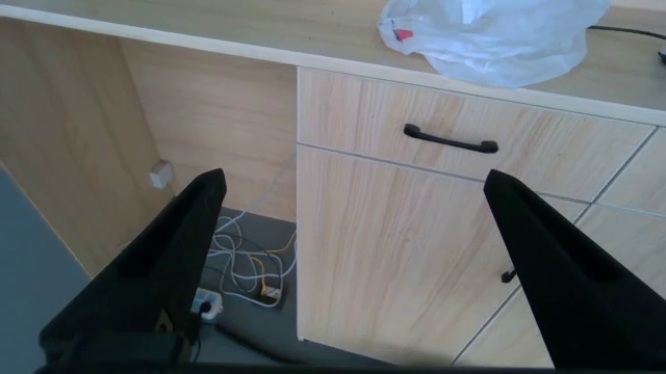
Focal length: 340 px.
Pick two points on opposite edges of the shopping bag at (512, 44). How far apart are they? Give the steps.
Actual size ≈ 25.7 cm
Edges: (385, 44), (586, 44)
Size in pixels = 586 - 385 = 201 px
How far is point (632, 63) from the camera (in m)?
0.475
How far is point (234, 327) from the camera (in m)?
1.097
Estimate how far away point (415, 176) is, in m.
0.521
